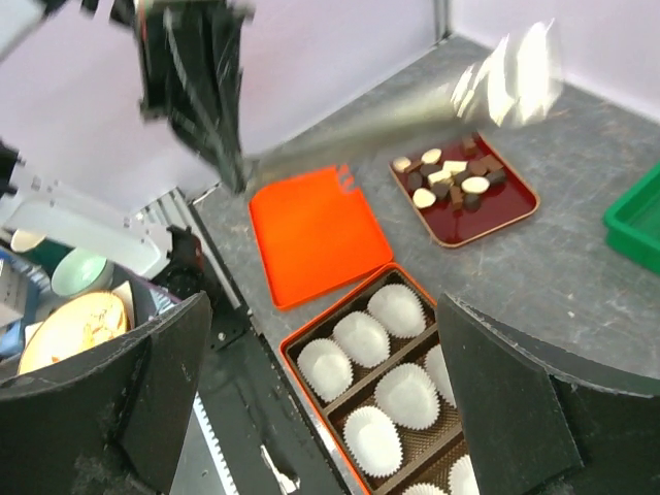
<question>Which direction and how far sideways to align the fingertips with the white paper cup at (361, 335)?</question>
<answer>About 0.048 metres to the right.</answer>
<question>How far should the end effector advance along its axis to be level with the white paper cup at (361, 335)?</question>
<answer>Something like 0.180 metres.</answer>
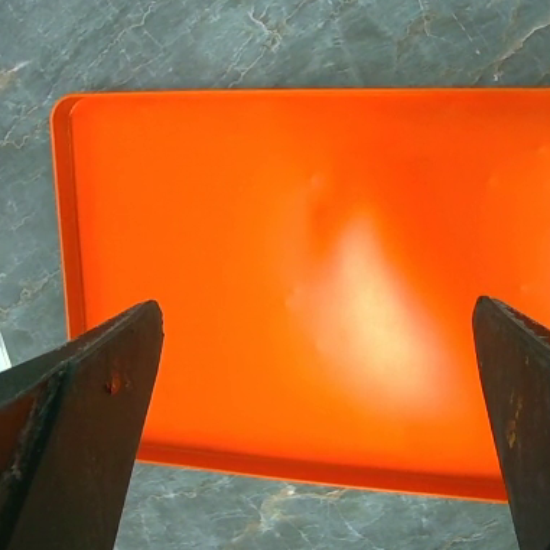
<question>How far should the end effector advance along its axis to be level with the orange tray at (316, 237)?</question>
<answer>Something like 0.104 metres.</answer>
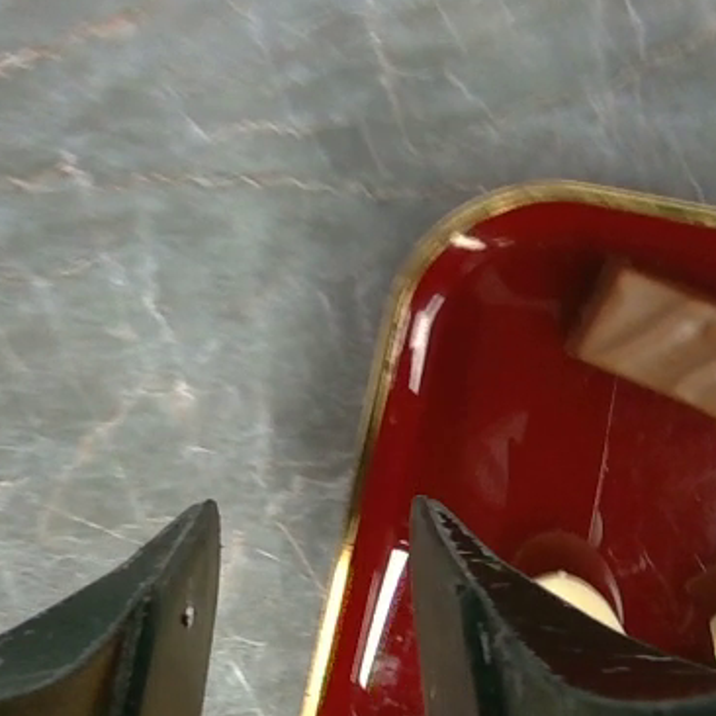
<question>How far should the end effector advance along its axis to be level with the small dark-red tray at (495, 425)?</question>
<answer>Something like 0.023 metres.</answer>
